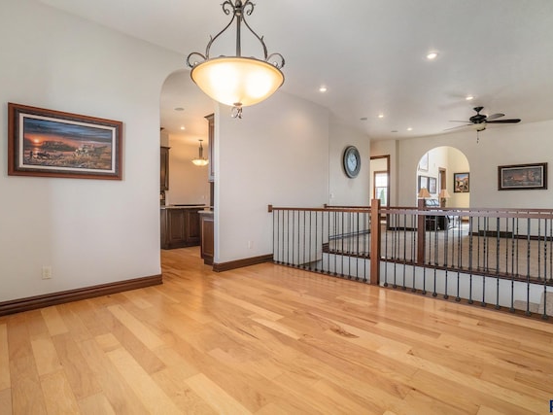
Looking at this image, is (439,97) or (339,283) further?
(439,97)

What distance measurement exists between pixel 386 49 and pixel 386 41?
205 mm

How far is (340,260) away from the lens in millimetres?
5413

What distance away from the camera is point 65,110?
292 centimetres

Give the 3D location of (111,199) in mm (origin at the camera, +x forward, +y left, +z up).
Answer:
(3234, 1892, 89)

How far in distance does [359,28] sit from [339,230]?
184 inches

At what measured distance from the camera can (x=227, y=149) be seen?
4.23 m

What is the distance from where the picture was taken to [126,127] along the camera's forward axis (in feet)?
10.9

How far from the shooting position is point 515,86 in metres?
4.62

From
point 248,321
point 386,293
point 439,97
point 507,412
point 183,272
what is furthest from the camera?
point 439,97

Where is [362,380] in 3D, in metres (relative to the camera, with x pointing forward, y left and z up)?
(1.62, -0.50, -1.01)

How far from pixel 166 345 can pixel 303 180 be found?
4.08 meters

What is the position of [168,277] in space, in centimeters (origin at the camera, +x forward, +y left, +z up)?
(393, 151, -98)

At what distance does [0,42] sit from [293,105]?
3.94m

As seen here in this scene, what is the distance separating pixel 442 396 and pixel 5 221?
369 cm

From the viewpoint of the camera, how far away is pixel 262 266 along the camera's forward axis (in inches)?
177

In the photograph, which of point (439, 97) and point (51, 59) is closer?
point (51, 59)

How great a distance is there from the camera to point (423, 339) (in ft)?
6.80

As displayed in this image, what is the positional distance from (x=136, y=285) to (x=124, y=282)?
5.4 inches

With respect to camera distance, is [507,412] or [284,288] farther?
[284,288]

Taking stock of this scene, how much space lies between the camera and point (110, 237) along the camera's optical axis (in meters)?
3.23

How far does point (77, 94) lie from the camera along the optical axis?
9.79ft

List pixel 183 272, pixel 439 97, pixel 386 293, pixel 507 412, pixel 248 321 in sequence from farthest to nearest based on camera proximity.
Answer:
pixel 439 97 > pixel 183 272 > pixel 386 293 > pixel 248 321 > pixel 507 412
